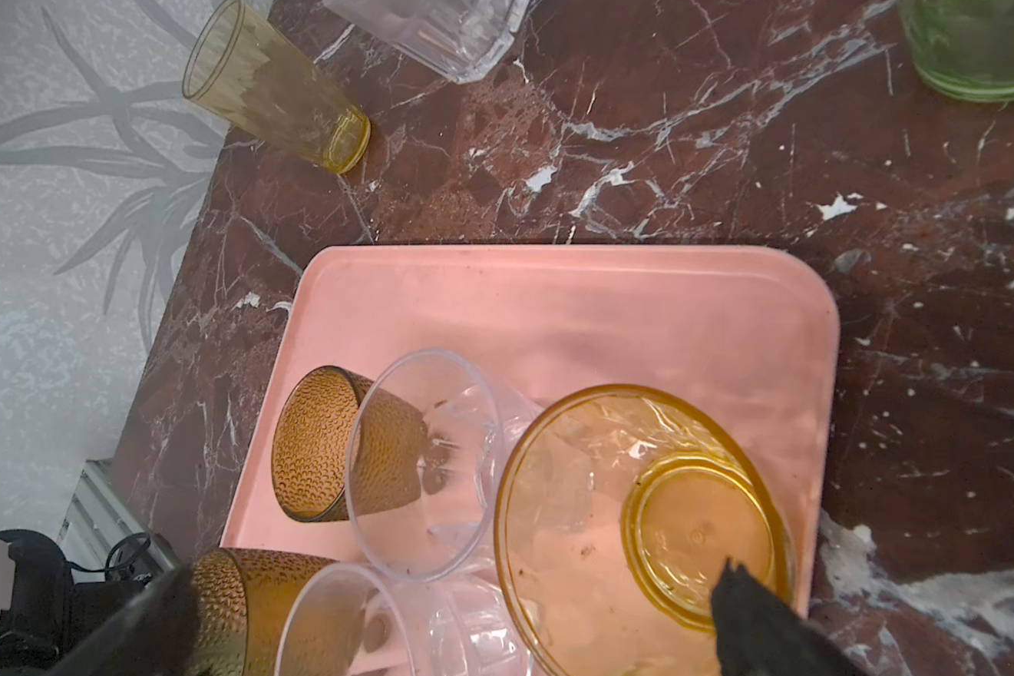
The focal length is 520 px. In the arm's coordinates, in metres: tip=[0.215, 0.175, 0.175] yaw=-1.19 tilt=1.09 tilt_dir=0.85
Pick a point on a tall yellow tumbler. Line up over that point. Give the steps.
Tall yellow tumbler: pixel (282, 88)
Spot straight below the gripper: (713, 575)
Gap right in the picture: about -0.224 m
Gap up in the picture: about 0.320 m
Picture right, in the arm's axes = (cos(yaw), sin(yaw)) = (cos(-1.19), sin(-1.19)) = (0.372, -0.928)
Picture up, in the arm's axes = (-sin(yaw), cos(yaw)) = (0.928, 0.372)
Move = gap right * picture right + gap up * picture up = -0.224 * (0.372, -0.928) + 0.320 * (0.928, 0.372) = (0.214, 0.327) m
New position = tip + move = (0.215, 0.175) + (0.214, 0.327) = (0.429, 0.502) m
Length of the move = sqrt(0.214^2 + 0.327^2) = 0.391 m
Lined up before moving (within 0.02 m)? 0.391 >= 0.02, so no
